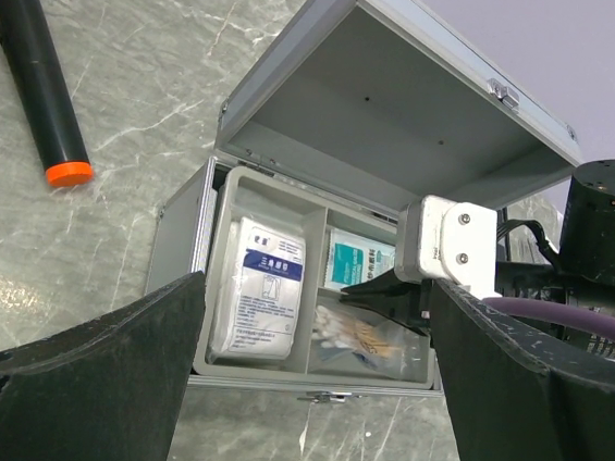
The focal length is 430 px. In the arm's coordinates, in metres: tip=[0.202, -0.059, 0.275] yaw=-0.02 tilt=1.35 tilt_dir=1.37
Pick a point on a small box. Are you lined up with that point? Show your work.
Small box: pixel (368, 112)
Going straight down, the gripper lands at: (112, 353)
Offset right in the image ≈ 0.100 m
Offset up in the image ≈ 0.172 m
Image right, in the arm's axes = (cos(yaw), sin(yaw)) = (cos(-0.02), sin(-0.02)) = (1.000, -0.020)
Image up, in the arm's axes = (-sin(yaw), cos(yaw)) = (0.020, 1.000)
Move = offset right × image right + offset up × image up = 0.100 × (1.000, -0.020) + 0.172 × (0.020, 1.000) = (0.103, 0.170) m
Target = tip + move = (0.202, -0.059) + (0.103, 0.170) = (0.305, 0.111) m
Length of the move = √(0.103² + 0.170²) = 0.199 m
Lined up (within 0.02 m)? 0.199 ≥ 0.02, so no
